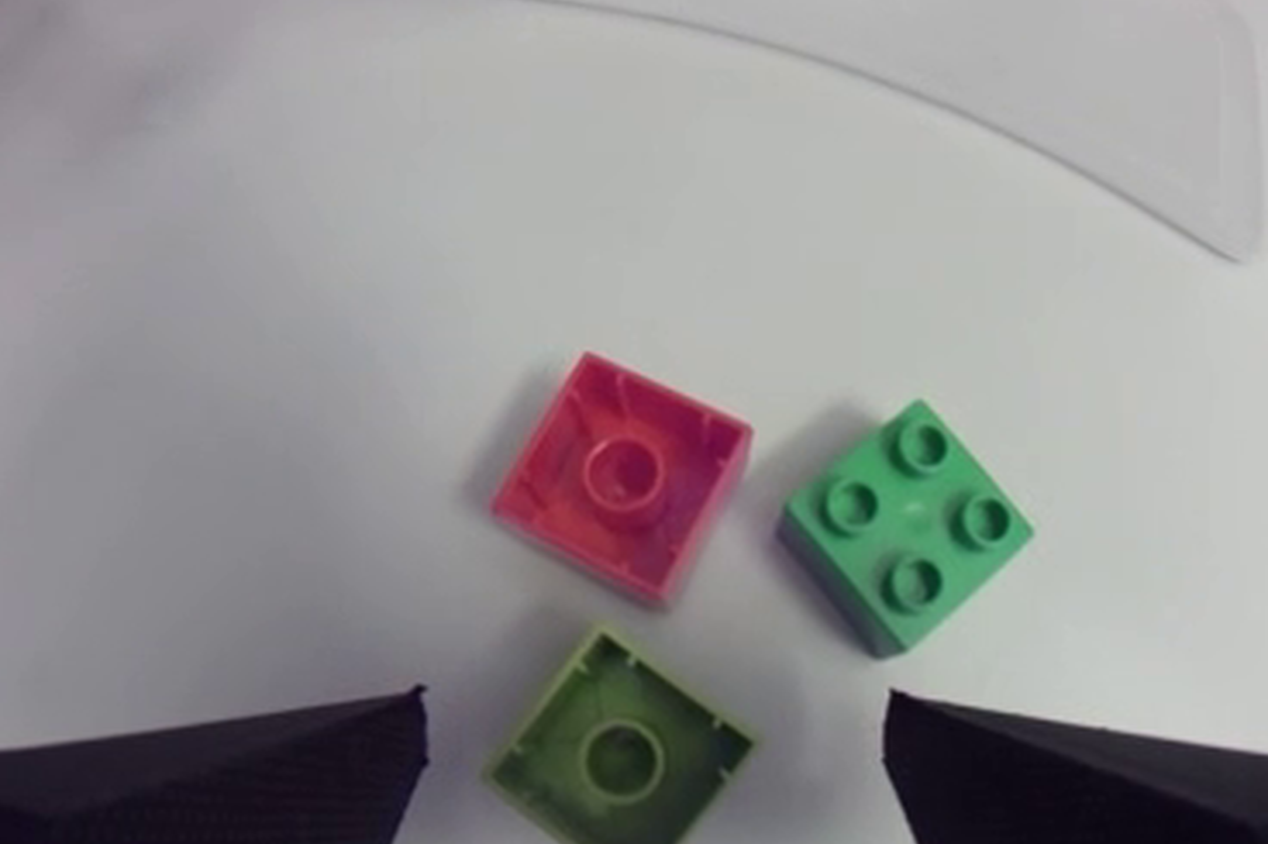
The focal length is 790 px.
the green brick seen at (621, 756)_width ... 3.0 centimetres
